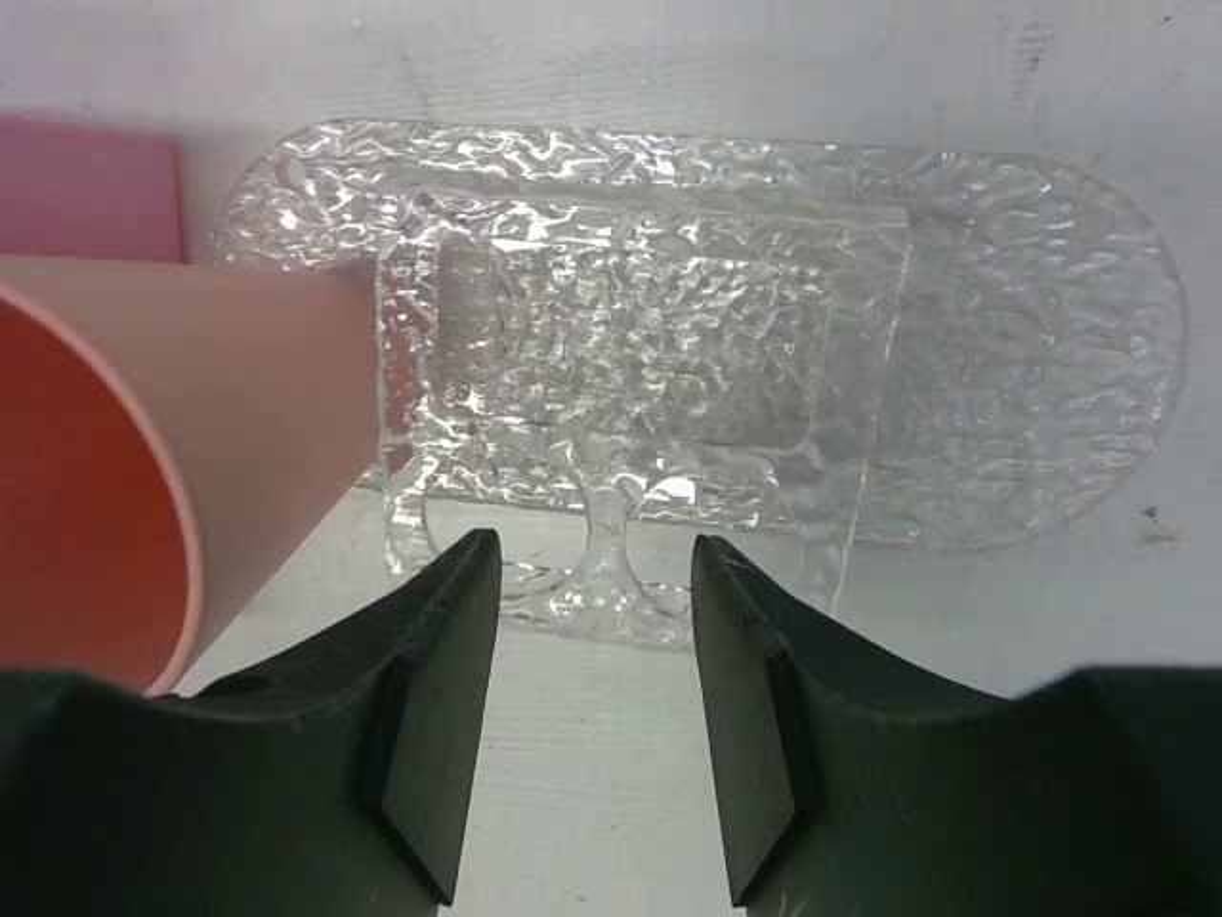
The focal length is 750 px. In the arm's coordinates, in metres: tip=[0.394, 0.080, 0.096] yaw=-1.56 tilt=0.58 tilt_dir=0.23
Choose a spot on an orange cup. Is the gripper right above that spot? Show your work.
Orange cup: pixel (188, 409)
Going straight down, the gripper lands at: (637, 427)
Offset right in the image ≈ -0.062 m
Offset up in the image ≈ 0.034 m
Image right, in the arm's axes = (cos(yaw), sin(yaw)) = (cos(-1.56), sin(-1.56)) = (0.011, -1.000)
Image up, in the arm's axes = (-sin(yaw), cos(yaw)) = (1.000, 0.011)
Move = offset right × image right + offset up × image up = -0.062 × (0.011, -1.000) + 0.034 × (1.000, 0.011) = (0.033, 0.062) m
Goal = tip + move = (0.394, 0.080) + (0.033, 0.062) = (0.427, 0.142) m
Length of the move = √(0.033² + 0.062²) = 0.070 m
Lined up (within 0.02 m)? 0.070 ≥ 0.02, so no
